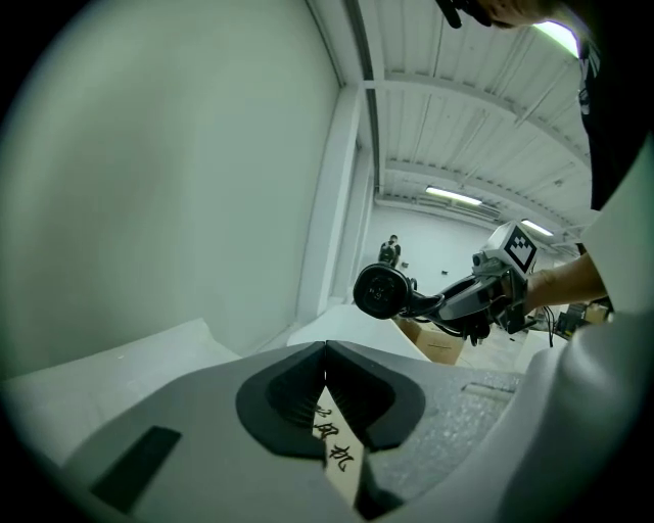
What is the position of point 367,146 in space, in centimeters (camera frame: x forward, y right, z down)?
(192.4, 60.5, -171.3)

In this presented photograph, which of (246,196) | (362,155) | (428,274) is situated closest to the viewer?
(246,196)

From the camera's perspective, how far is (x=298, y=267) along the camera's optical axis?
104.3cm

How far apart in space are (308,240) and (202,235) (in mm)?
743

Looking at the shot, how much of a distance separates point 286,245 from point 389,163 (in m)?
2.788

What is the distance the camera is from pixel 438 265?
354.2cm

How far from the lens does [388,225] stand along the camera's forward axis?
394.1cm

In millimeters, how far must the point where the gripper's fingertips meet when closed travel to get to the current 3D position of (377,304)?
104

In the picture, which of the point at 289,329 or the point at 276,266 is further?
the point at 289,329

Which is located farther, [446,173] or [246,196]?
[446,173]

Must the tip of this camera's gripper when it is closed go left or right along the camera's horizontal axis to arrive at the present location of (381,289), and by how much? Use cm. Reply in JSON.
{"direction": "right", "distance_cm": 6.4}

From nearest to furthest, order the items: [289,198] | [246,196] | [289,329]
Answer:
[246,196] → [289,198] → [289,329]

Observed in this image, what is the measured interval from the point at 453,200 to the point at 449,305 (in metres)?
4.220

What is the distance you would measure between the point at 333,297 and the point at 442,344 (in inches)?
54.67

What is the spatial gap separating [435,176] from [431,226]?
1663mm

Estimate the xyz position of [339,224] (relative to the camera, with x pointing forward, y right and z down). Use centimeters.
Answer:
(116.9, 10.4, -29.7)

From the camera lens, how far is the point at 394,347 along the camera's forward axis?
0.969m

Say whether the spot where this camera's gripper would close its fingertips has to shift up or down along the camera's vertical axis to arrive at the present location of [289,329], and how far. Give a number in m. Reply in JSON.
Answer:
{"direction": "down", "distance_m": 0.414}

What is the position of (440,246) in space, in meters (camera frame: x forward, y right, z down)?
(3.515, 3.014, -0.421)

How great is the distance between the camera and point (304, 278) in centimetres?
109.8

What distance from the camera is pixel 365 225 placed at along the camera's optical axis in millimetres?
2779

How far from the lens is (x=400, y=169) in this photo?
8.017 feet

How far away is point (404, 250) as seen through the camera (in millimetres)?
3836

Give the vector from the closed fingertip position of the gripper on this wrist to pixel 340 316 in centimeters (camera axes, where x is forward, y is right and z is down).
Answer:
(133.9, 13.3, 46.7)

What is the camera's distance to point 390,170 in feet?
8.183

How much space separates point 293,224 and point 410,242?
3785mm

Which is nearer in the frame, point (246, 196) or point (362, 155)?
point (246, 196)
